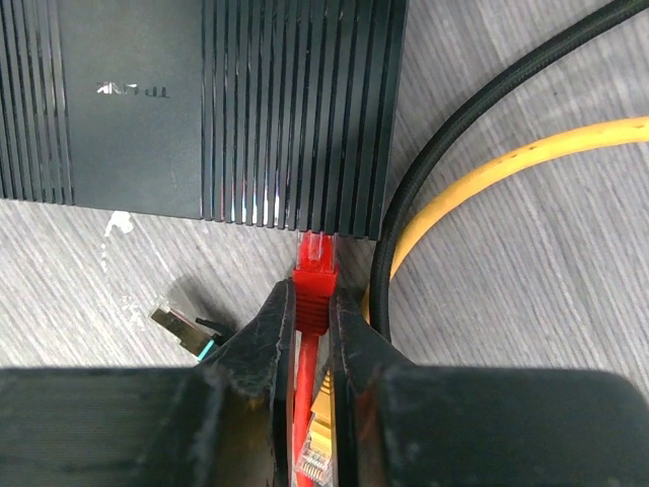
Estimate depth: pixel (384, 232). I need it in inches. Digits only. 5.3
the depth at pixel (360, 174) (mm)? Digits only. 118
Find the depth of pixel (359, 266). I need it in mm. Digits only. 148
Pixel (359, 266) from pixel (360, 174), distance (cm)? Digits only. 3.9
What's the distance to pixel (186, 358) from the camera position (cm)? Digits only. 16.4
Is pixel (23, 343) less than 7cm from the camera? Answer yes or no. No
